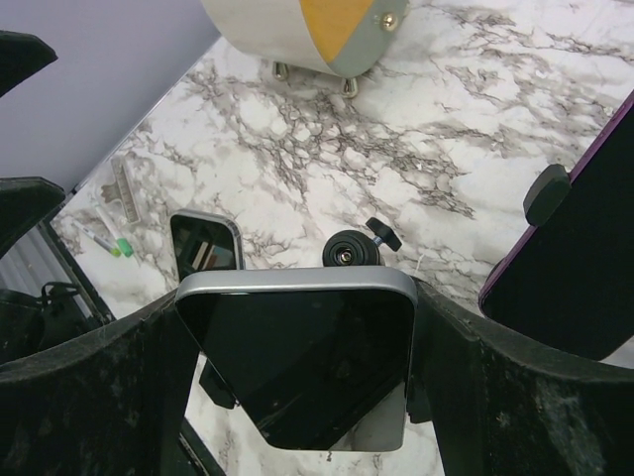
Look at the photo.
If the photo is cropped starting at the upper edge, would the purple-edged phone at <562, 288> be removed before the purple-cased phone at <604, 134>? no
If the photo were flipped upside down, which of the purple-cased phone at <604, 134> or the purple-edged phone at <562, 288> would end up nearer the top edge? the purple-edged phone
